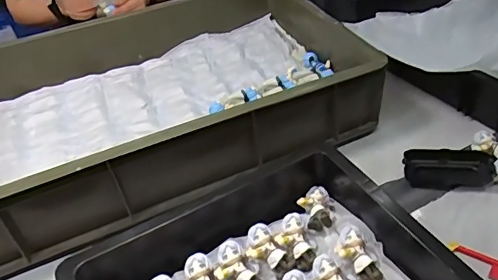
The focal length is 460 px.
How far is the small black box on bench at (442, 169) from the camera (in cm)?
60.0
